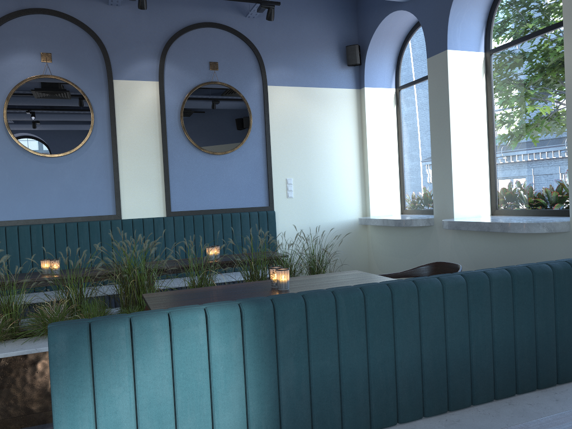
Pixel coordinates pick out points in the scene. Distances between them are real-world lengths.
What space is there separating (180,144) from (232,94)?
2.88ft

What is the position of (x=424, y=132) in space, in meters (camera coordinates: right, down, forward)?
(1.71, -1.01, 6.11)

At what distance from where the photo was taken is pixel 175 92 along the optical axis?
5660 mm

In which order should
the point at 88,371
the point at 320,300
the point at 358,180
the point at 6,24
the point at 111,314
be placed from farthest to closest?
the point at 358,180 → the point at 6,24 → the point at 111,314 → the point at 320,300 → the point at 88,371

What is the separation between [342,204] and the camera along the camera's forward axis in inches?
254

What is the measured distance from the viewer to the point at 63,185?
5.24 m

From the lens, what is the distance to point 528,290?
1.96m

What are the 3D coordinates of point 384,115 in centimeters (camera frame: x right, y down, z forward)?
(130, -131, 654)

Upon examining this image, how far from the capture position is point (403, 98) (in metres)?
6.48

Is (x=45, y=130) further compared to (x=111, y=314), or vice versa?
(x=45, y=130)

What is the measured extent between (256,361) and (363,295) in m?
0.43

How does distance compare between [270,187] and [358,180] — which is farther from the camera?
[358,180]

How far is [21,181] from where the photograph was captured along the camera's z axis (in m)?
5.10

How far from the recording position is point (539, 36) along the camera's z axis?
14.8 ft

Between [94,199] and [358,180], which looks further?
[358,180]

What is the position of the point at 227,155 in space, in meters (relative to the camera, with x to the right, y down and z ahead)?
(-0.70, -0.71, 5.89)

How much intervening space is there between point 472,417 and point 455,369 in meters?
0.17

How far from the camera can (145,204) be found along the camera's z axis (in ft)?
18.2

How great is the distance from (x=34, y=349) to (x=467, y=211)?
4024 mm

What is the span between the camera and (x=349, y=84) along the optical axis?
21.2ft

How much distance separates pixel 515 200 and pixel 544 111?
873 mm

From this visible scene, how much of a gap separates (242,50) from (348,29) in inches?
59.3

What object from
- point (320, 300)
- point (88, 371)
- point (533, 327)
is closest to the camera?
point (88, 371)
